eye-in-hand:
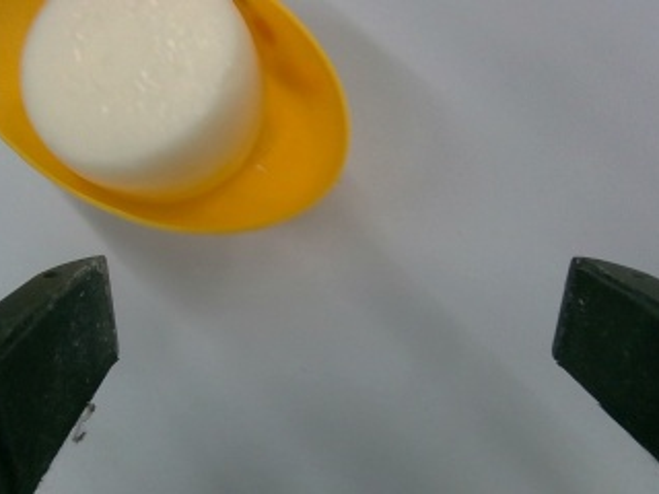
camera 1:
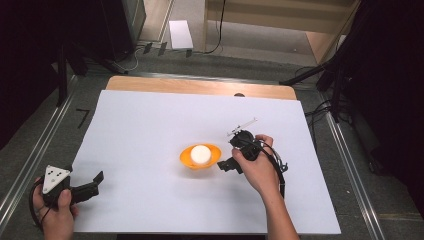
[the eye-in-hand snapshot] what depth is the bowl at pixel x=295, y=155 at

16.3 cm

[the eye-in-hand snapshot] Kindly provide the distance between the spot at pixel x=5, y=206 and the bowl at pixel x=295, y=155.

12.6 cm

